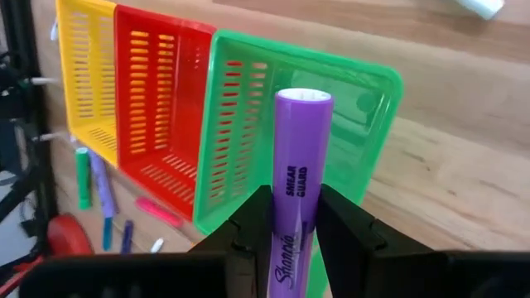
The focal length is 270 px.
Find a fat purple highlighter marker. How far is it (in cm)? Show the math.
Location: (300, 157)
Edge pixels: (273, 192), (319, 194)
Span in pixels = √((319 - 273)² + (194 - 192)²) = 46 px
Physical span ≈ 1.5 cm
Depth = focal length × physical span / span in pixels = 270 × 1.5 / 46 = 8.8 cm
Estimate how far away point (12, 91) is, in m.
0.451
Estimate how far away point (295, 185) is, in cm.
8.5
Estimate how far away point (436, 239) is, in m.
0.173
